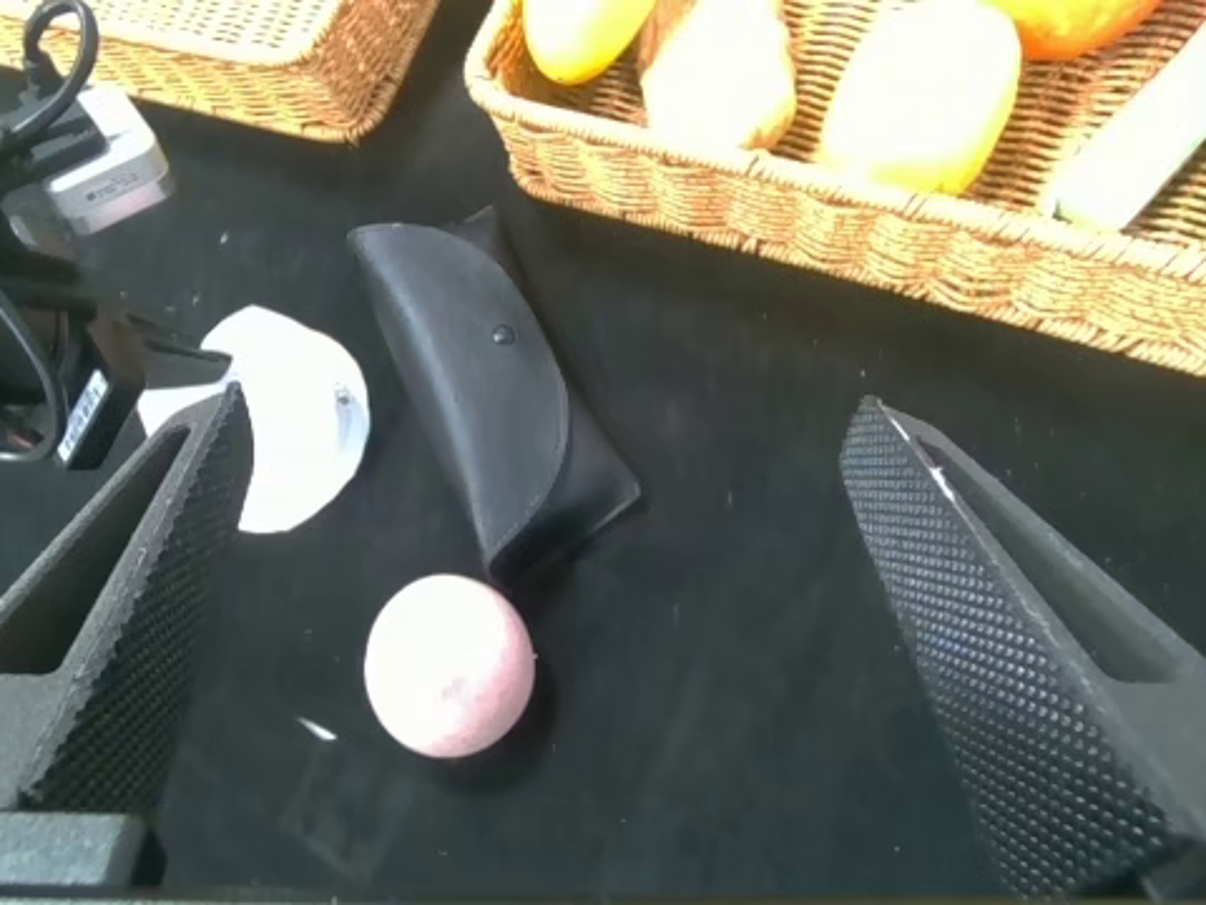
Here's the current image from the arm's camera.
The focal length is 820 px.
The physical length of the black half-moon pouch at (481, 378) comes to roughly 173 millimeters.
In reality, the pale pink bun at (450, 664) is 66 millimeters wide.
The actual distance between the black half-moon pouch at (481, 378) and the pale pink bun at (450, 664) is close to 116 millimeters.
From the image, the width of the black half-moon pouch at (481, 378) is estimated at 63 millimeters.
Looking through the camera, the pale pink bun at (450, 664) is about 305 millimeters away.
